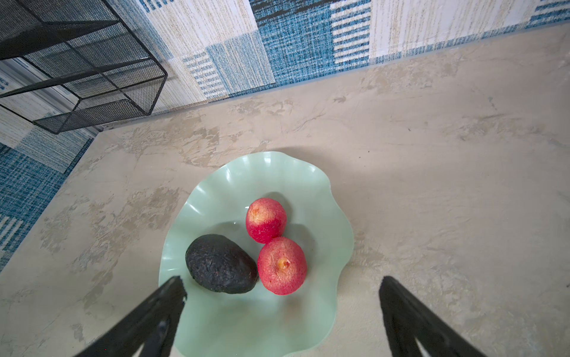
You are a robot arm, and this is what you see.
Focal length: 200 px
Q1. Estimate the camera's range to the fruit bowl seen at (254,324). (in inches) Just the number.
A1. 8.6

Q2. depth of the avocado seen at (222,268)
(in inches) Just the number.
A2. 8.9

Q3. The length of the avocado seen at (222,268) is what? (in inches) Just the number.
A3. 3.5

